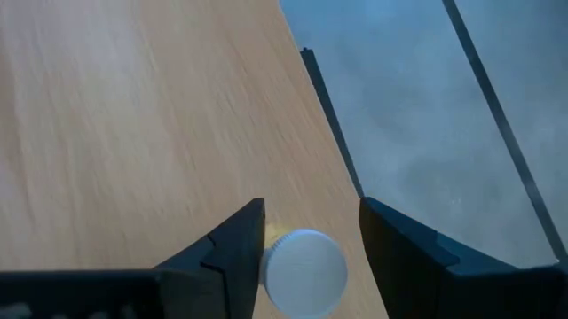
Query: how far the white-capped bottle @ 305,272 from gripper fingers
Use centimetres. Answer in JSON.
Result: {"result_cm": 3}
